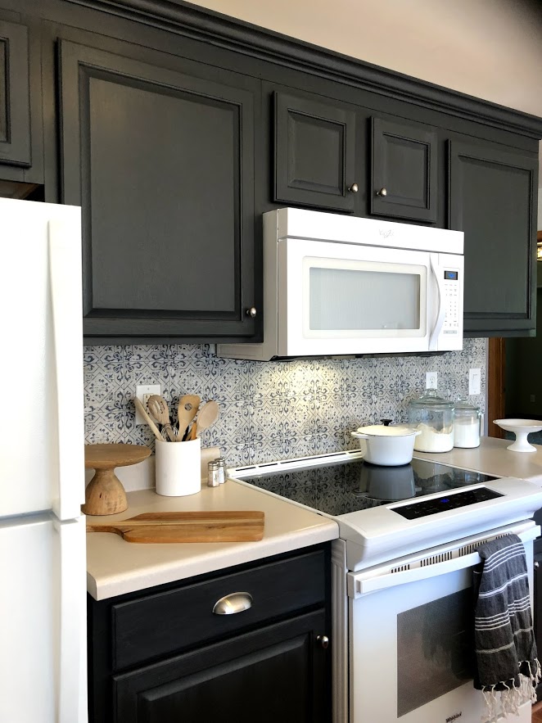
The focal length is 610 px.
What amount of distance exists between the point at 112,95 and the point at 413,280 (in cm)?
111

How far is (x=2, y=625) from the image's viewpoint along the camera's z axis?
1.00 m

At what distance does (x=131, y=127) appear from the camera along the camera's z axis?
1.54 meters

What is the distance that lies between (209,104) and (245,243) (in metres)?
0.39

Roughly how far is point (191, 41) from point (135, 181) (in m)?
0.43

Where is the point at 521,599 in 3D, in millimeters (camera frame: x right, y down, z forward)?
(780, 740, 1888)

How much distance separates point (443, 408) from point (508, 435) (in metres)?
2.16

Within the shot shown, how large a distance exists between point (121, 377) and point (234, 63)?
972mm

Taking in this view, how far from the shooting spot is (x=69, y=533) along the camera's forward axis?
1.03 metres

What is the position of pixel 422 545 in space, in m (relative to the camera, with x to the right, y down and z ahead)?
(0.42, 0.51, 1.68)

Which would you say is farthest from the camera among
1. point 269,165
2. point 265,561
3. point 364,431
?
point 364,431

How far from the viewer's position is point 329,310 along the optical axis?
6.08ft

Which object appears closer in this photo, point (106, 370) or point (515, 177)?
point (106, 370)

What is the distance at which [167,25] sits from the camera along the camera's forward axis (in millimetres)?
1579

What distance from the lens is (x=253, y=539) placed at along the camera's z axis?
1.43 meters

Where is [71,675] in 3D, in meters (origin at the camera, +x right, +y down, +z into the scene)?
(-0.35, 0.56, 1.08)

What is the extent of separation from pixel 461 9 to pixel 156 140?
187 centimetres

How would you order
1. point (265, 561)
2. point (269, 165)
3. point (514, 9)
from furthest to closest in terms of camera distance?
point (514, 9) > point (269, 165) > point (265, 561)

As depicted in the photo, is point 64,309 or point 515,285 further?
point 515,285

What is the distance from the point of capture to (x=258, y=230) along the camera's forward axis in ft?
5.84

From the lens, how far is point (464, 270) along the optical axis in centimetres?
232

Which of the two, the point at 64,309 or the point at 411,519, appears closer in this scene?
the point at 64,309

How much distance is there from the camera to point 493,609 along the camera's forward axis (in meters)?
1.78
